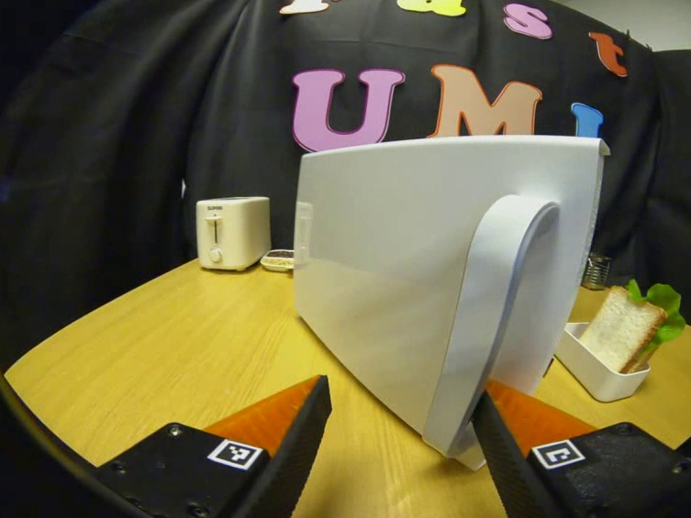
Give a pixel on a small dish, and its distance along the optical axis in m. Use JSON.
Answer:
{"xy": [278, 260], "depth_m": 0.656}

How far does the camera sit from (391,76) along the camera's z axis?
0.64 meters

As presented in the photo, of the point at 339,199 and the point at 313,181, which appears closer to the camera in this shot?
the point at 339,199

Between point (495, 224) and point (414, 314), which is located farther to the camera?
point (414, 314)

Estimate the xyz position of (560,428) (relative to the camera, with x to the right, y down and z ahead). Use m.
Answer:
(0.075, 0.073, 0.069)

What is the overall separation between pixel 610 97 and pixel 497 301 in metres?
1.11

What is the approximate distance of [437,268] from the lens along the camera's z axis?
146 mm

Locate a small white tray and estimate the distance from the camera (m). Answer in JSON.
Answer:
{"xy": [591, 369], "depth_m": 0.208}

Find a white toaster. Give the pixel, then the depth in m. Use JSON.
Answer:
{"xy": [232, 233], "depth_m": 0.579}

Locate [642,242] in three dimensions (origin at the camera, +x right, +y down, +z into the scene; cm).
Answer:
(102.7, -6.3, 62.7)

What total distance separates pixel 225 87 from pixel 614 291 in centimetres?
105.9

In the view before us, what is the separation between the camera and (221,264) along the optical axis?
596 millimetres

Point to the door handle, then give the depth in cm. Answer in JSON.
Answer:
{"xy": [489, 314], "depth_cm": 9.9}

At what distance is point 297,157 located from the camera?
0.76 m

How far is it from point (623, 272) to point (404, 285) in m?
1.06

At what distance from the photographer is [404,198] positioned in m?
0.17

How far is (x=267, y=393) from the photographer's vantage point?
237 mm

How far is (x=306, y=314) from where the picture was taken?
342 millimetres

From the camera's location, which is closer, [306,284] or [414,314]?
[414,314]

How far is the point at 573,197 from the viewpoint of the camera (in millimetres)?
86

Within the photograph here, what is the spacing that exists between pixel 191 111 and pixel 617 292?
41.18 inches
